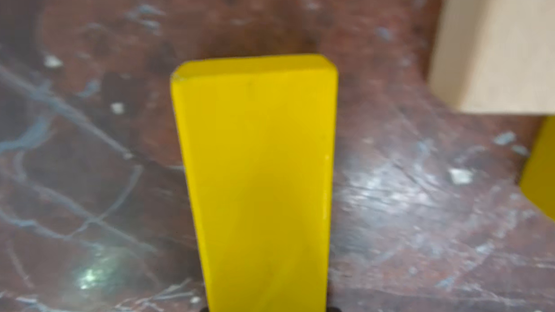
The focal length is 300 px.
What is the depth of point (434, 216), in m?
0.085
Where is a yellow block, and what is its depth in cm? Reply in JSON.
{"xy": [253, 106], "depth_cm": 5.4}
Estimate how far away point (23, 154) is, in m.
0.075
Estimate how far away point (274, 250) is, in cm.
6.8
